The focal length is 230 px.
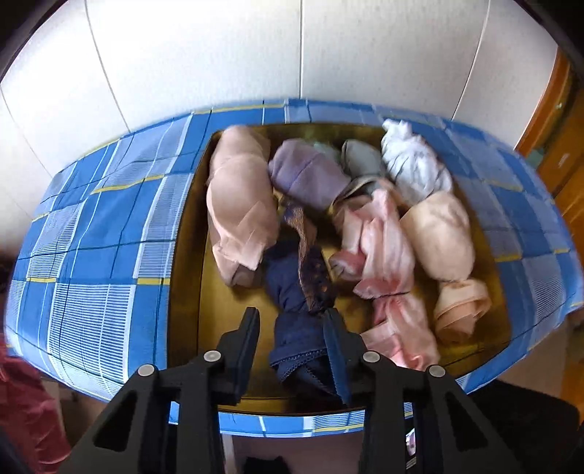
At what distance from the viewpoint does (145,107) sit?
33.2 centimetres

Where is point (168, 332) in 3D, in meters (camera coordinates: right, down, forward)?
(-0.082, 0.052, 0.129)

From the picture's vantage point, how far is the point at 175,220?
23.6 centimetres

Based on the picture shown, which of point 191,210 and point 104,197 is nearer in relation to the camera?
point 191,210

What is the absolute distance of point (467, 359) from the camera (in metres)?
0.147

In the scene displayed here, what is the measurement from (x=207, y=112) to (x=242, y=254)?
1.125ft

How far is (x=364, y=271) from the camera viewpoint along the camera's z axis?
0.167 metres

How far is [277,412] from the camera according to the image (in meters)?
0.112

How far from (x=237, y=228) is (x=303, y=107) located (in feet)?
1.020

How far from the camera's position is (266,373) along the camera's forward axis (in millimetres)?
166

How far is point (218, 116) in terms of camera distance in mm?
333

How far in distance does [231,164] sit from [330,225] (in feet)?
0.366

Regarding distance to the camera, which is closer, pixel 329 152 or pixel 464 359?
pixel 464 359

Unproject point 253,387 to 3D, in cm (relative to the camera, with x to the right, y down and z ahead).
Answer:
(-3.0, 10.7, 15.9)

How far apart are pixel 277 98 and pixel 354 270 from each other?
14.84 inches

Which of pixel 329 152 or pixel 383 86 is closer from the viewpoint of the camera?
pixel 329 152

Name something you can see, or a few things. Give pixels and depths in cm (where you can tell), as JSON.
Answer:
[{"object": "wooden tray", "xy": [190, 233], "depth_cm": 18.5}, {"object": "soft navy lace underwear roll", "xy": [298, 292]}]

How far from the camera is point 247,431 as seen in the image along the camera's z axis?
16.6cm
